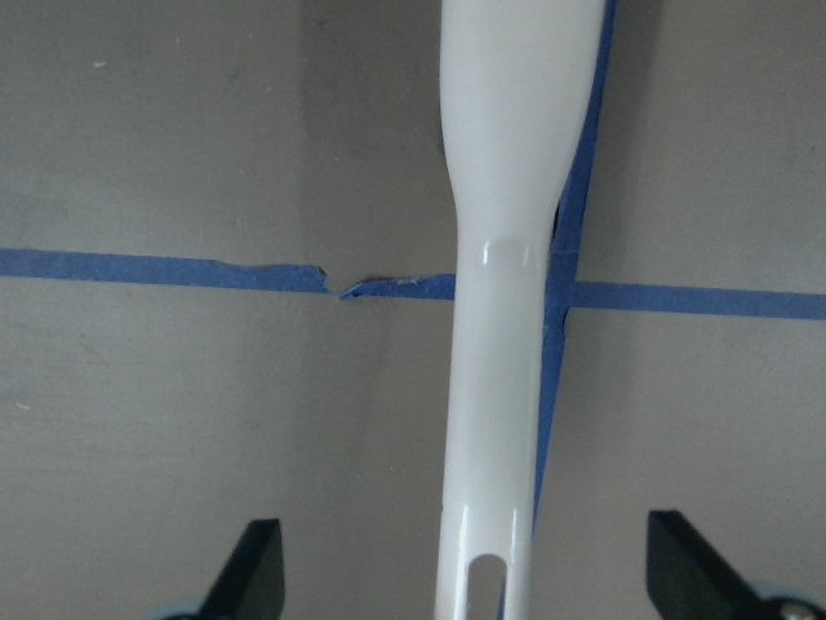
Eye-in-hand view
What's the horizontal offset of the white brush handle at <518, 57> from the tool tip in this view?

1.3 cm to the right

